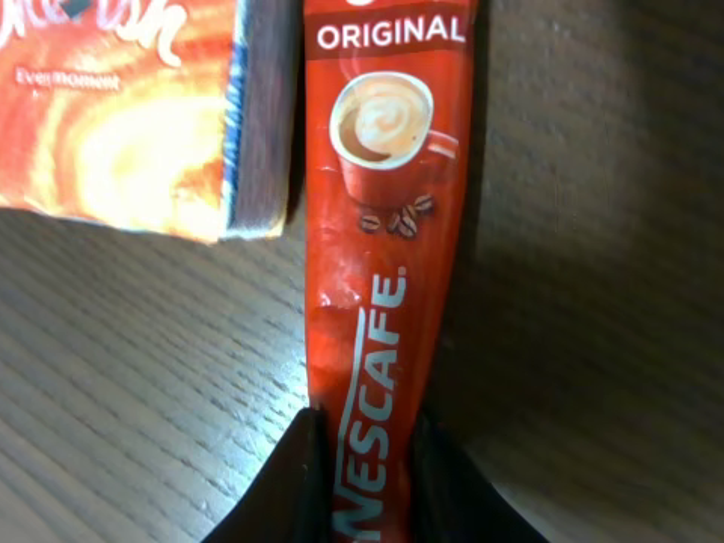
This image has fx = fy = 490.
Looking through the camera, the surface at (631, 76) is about 3.3 in away.
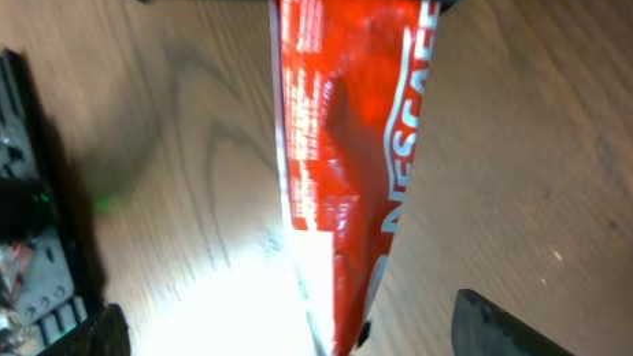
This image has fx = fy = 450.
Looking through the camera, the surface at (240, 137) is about 14.7 in away.
